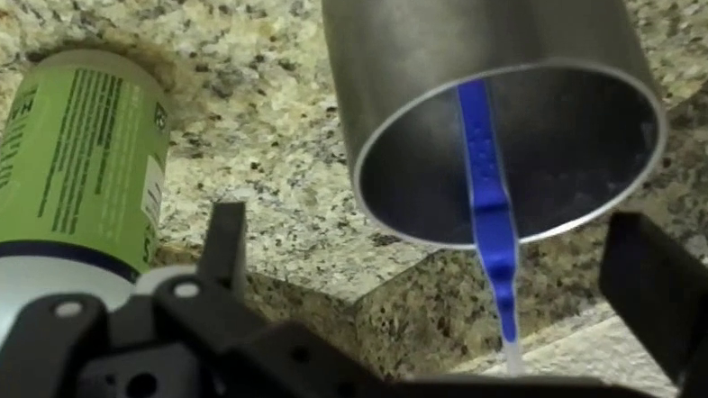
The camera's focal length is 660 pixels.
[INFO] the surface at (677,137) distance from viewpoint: 0.327 m
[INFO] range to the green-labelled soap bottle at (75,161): 0.232 m
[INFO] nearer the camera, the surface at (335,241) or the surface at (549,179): The surface at (549,179)
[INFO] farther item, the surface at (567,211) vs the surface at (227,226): The surface at (567,211)
